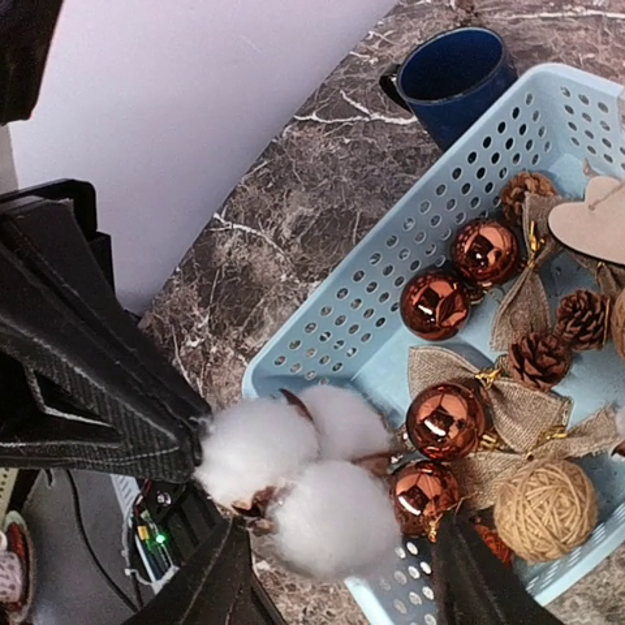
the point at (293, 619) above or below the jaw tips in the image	below
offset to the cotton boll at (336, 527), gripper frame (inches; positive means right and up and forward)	+0.0, +0.7, -0.4
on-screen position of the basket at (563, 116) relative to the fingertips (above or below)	above
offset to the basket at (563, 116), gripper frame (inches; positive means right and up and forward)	+5.9, +3.8, +9.1
